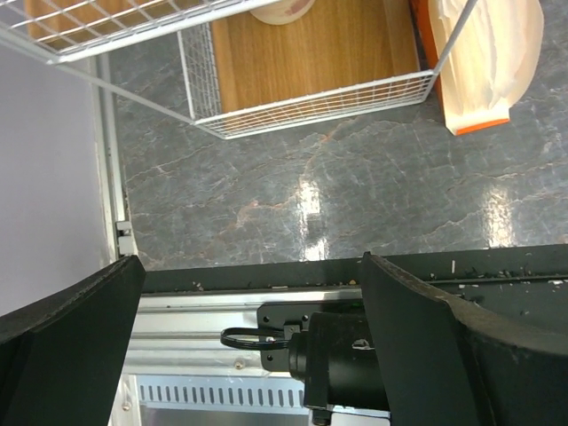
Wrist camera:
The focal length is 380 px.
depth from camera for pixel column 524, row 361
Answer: 6.2 cm.
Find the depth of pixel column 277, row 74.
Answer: 38.5 cm.
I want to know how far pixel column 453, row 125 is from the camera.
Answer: 35.6 cm.
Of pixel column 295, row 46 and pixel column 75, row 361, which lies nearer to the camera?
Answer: Pixel column 75, row 361.
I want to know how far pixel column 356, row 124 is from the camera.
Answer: 38.0 cm.
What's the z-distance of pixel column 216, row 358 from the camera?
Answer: 41.2 cm.
